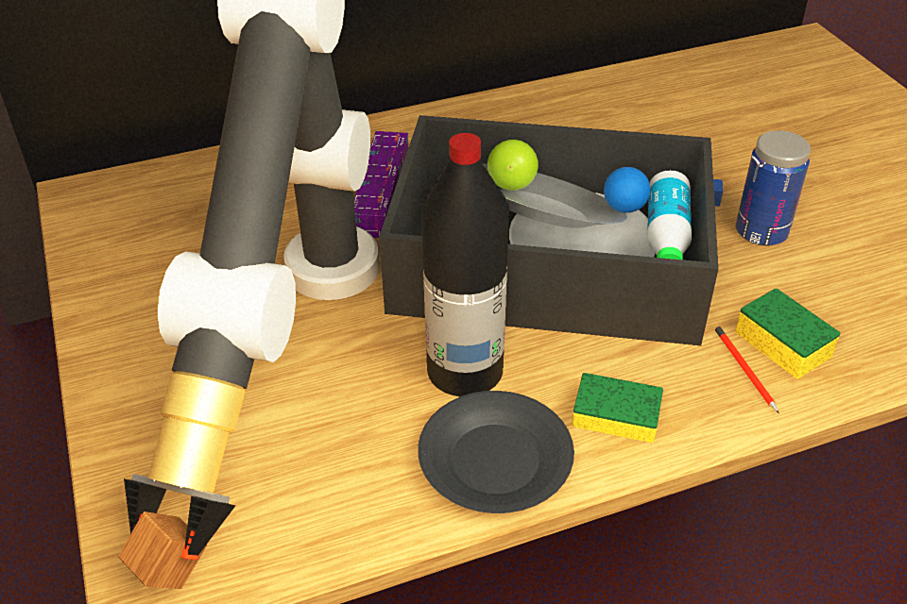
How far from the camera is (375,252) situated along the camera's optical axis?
49.92 inches

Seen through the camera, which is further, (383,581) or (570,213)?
(570,213)

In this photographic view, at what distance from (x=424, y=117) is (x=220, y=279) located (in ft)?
1.70

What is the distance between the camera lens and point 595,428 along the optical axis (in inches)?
42.93

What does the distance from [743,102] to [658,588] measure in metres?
0.99

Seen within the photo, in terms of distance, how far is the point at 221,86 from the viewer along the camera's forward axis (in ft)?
4.92

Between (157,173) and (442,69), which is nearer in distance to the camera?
(157,173)

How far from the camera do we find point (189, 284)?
903mm

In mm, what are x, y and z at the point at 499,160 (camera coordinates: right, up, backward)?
(57, 174, -1247)

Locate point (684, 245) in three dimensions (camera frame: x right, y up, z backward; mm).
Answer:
(273, 66, -1195)

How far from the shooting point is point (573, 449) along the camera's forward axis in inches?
41.41

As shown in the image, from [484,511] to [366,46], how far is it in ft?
2.71

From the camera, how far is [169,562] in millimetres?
874

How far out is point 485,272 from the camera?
1014mm

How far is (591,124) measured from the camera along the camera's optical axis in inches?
60.63

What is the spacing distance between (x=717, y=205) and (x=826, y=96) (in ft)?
1.18

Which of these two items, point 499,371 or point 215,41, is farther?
point 215,41

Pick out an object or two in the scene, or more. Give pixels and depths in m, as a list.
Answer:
- jar (773, 187): 1.255 m
